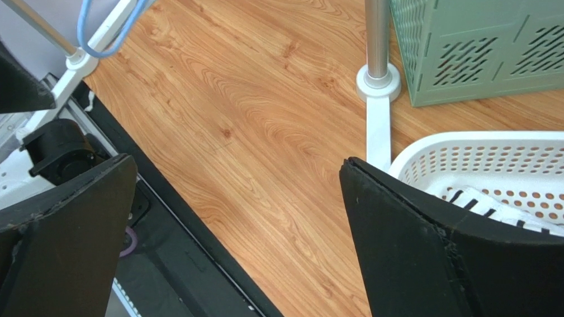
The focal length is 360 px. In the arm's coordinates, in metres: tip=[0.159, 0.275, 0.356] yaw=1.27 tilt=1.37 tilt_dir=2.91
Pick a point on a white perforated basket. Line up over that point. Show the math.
White perforated basket: pixel (532, 168)
Where the gripper would land: (328, 257)
Error right in the picture ≈ 0.229 m
Error up in the picture ≈ 0.078 m
Picture right, in the arm's axes = (cos(yaw), sin(yaw)) = (cos(1.27), sin(1.27)) = (0.296, 0.955)
Picture up, in the arm's axes = (-sin(yaw), cos(yaw)) = (-0.955, 0.296)
Move = error right · picture right + error up · picture up = 0.229 · (0.296, 0.955) + 0.078 · (-0.955, 0.296) = (-0.007, 0.242) m
New position = tip + move = (0.159, 0.275) + (-0.007, 0.242) = (0.152, 0.517) m
Distance to move = √((-0.007)² + 0.242²) = 0.242 m
Lined up before the move (within 0.02 m)? 0.242 ≥ 0.02, so no
